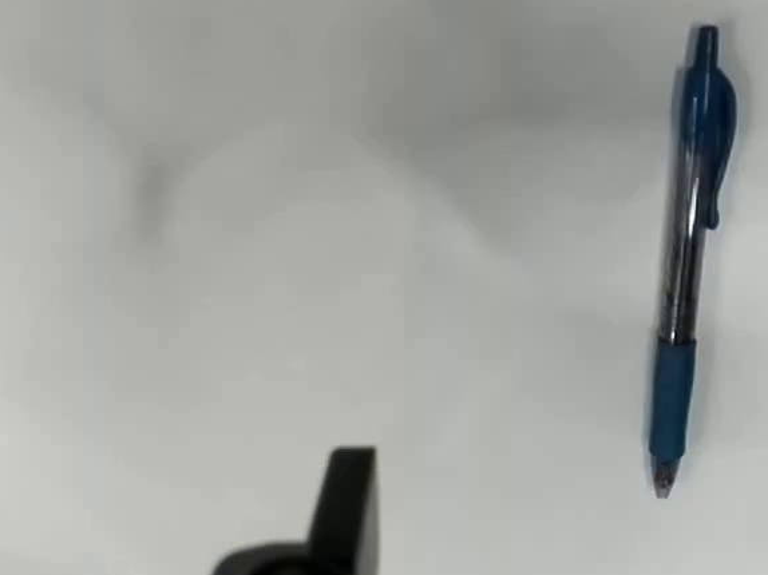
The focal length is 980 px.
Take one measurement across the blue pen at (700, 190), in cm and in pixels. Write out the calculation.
Physical size ≈ 14.7 cm
Edges: (671, 489), (716, 29)
Apparent size = sqrt((716 - 671)^2 + (489 - 29)^2) = 462 px
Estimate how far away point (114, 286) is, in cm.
31.3
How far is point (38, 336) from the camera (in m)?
0.320
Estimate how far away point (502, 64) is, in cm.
28.0
